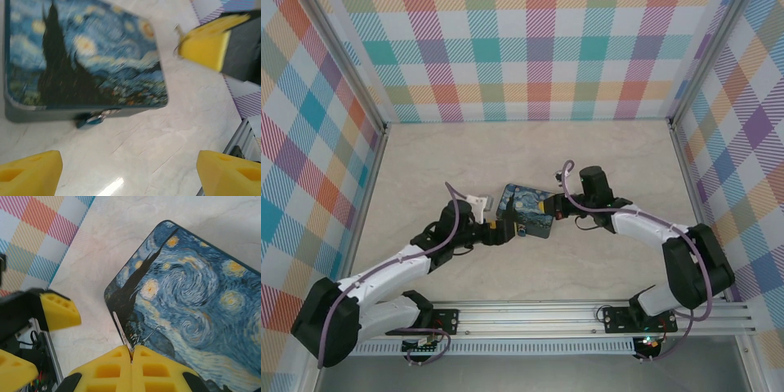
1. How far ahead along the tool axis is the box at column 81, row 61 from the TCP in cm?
approximately 7.7 centimeters
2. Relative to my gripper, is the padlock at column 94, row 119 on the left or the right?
left
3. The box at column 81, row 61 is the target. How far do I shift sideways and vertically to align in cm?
left by 4.3 centimeters / up by 3.9 centimeters
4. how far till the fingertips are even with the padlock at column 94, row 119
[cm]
approximately 8.3 centimeters
